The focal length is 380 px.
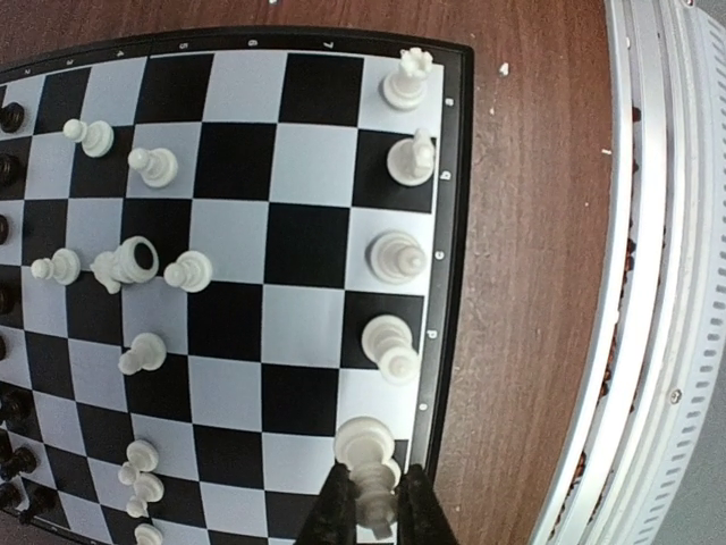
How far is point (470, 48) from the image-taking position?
14.0cm

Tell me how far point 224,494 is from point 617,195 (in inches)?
9.74

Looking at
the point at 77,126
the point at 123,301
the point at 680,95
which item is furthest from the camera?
the point at 680,95

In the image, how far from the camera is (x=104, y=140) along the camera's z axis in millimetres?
125

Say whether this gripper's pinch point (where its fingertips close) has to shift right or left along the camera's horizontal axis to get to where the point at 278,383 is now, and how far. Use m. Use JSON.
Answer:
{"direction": "left", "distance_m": 0.039}

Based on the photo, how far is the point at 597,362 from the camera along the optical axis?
0.180 meters

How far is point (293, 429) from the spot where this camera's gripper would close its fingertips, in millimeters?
68

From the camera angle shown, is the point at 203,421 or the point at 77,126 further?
the point at 203,421

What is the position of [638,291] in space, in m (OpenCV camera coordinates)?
(0.147, 0.004, 0.179)

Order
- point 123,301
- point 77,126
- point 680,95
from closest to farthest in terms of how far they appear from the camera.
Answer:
point 77,126
point 123,301
point 680,95

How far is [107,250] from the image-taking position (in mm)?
135

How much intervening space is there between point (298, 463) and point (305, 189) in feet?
0.378

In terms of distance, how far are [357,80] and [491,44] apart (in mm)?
76

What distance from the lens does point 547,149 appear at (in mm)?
165

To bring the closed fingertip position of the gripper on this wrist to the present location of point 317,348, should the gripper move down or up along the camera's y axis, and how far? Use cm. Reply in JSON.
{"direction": "up", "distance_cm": 2.8}

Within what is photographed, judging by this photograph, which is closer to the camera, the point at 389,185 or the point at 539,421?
the point at 389,185

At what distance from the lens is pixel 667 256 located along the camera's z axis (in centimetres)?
17.9

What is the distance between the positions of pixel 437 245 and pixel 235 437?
11.7 cm

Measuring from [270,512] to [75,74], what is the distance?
0.228 m

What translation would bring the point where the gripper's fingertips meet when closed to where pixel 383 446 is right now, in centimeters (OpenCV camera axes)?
(0.2, -0.3, 1.8)

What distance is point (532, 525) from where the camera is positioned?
190mm

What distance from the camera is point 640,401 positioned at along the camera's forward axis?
186 millimetres

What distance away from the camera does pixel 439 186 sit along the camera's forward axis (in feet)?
0.477

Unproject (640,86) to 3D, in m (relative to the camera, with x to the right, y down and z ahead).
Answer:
(0.157, -0.115, 0.167)

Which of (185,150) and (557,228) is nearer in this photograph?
(185,150)

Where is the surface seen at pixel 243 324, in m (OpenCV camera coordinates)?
(-0.051, 0.016, 0.144)

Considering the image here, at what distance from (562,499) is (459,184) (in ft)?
0.632
